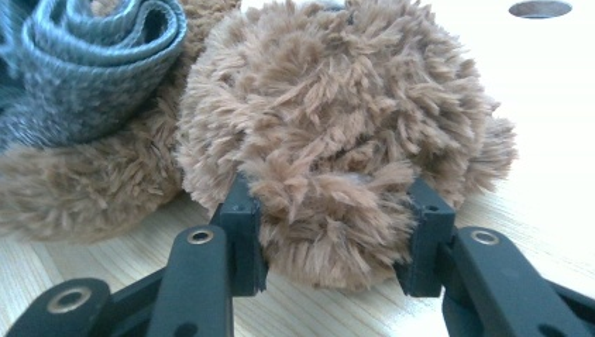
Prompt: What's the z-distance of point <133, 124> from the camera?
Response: around 16.0cm

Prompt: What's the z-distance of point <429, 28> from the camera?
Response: around 8.8cm

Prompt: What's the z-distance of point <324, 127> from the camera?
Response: around 8.3cm

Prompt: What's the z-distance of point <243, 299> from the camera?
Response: around 14.5cm

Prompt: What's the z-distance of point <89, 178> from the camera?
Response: around 15.2cm

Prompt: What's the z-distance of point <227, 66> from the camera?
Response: around 9.4cm

